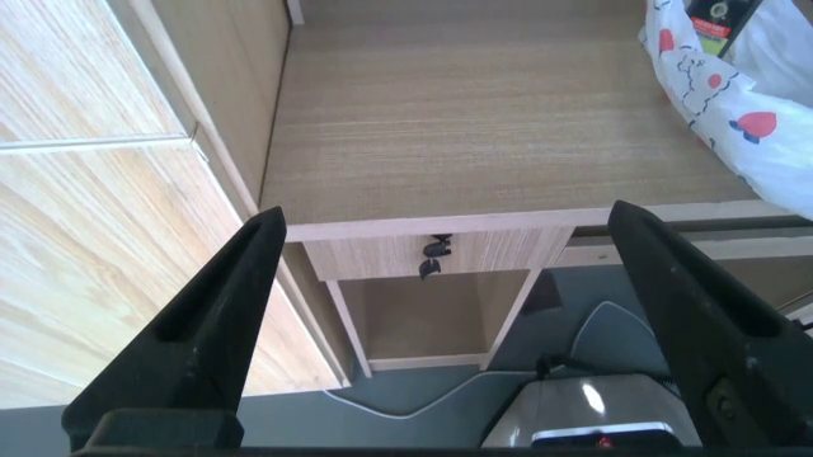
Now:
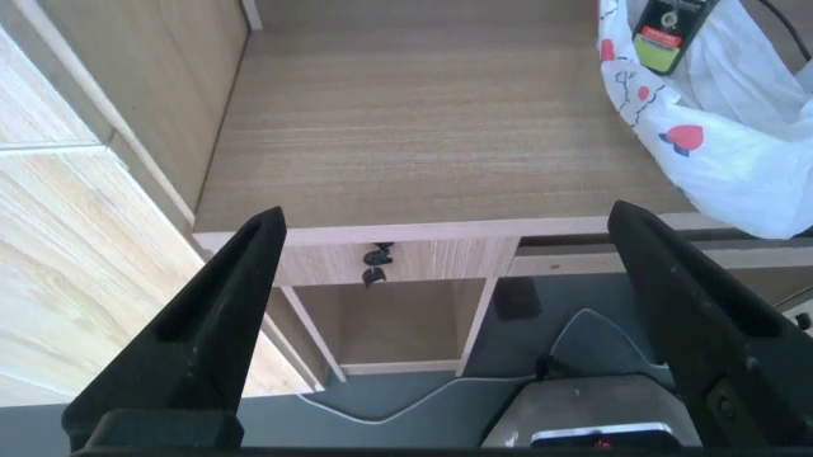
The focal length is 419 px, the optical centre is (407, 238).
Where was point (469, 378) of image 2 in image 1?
[493, 372]
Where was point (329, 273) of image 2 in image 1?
[381, 266]
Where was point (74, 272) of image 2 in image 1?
[132, 268]
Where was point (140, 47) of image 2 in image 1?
[216, 40]
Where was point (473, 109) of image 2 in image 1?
[523, 101]
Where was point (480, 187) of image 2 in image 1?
[540, 178]
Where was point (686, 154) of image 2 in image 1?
[756, 141]
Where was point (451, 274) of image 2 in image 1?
[500, 266]
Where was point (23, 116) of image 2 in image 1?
[118, 109]
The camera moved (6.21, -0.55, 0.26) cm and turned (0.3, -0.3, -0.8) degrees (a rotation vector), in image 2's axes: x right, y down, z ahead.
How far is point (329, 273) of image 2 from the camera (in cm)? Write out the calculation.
Same point in image 1: (381, 266)
Lens distortion: small
Without the rotation = (381, 266) rotated by (-0.3, 0.3, 0.8) degrees = (383, 268)
Parallax in x = 383 - 329 = 54 px
Pixels from centre = 383 - 407 = -24 px
Depth = (focal length × move right - pixels from centre × move ahead) / parallax = (419 × 6.21 - (-24) × 0.26) / 54 = (2601.99 - (-6.24)) / 54 = 2608.23 / 54 = 48.3 cm
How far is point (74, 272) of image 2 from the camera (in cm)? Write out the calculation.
Same point in image 1: (132, 268)
Lens distortion: small
Without the rotation = (132, 268) rotated by (-0.3, 0.3, 0.8) degrees = (135, 266)
Parallax in x = 135 - 74 = 61 px
Pixels from centre = 135 - 407 = -272 px
Depth = (focal length × move right - pixels from centre × move ahead) / parallax = (419 × 6.21 - (-272) × 0.26) / 61 = (2601.99 - (-70.72)) / 61 = 2672.71 / 61 = 43.8 cm
